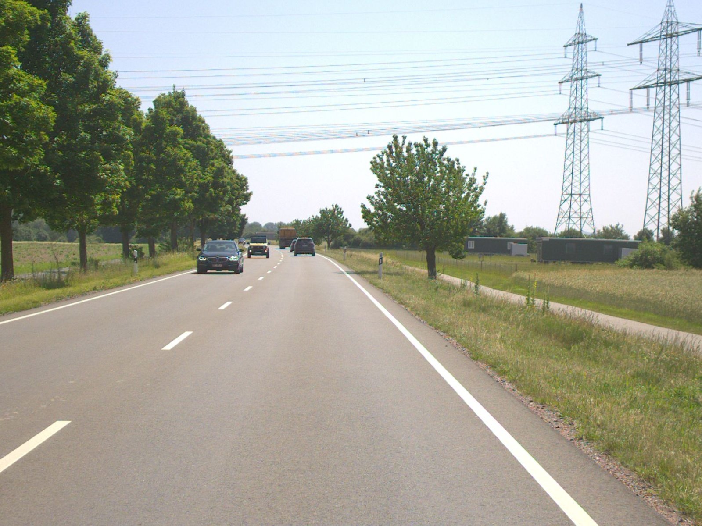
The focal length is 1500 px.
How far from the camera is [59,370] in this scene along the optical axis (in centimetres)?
1712

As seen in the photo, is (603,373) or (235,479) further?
(603,373)

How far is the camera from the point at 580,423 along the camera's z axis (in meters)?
12.9

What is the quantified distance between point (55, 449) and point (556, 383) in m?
6.48

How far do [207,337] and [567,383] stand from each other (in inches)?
323

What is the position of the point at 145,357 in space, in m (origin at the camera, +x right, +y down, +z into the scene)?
(-2.59, 1.19, 18.96)

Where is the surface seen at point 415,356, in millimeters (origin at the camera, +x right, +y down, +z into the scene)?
(834, 1204, 19514)

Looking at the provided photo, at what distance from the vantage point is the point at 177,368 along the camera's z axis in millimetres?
17569

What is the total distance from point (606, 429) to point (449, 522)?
14.1 feet

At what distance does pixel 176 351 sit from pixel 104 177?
27271 mm

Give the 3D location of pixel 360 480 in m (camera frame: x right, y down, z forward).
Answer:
(0.06, 1.38, 9.57)

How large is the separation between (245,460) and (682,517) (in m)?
3.23

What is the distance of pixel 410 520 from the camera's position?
326 inches

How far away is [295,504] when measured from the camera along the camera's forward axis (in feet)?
28.4

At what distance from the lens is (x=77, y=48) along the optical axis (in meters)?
46.5

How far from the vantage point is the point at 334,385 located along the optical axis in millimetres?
15677

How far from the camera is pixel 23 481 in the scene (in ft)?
30.8

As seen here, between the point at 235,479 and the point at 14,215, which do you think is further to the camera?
the point at 14,215

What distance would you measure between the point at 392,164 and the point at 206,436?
59642 millimetres

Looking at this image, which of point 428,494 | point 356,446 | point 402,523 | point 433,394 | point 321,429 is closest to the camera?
point 402,523

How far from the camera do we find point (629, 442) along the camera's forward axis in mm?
11078

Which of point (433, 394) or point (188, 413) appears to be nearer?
point (188, 413)

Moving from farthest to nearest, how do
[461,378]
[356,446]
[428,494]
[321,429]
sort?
[461,378], [321,429], [356,446], [428,494]
